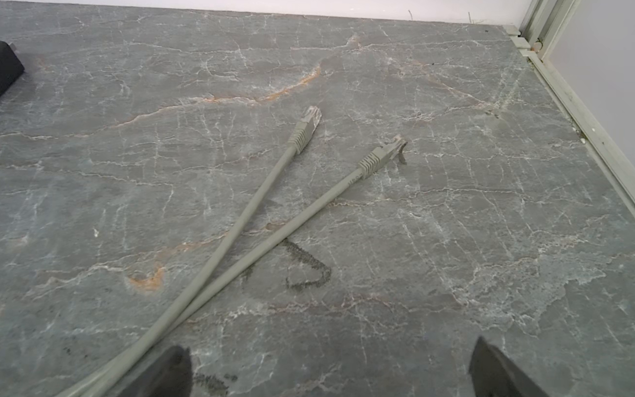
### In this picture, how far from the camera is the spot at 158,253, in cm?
19.6 cm or so.

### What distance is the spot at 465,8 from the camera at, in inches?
Maybe 15.5 in.

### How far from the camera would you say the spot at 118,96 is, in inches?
Approximately 10.9 in.

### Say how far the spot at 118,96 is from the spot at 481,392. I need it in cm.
I'd say 30.8 cm.

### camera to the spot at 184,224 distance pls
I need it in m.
0.207 m, roughly.

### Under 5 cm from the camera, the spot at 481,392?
no

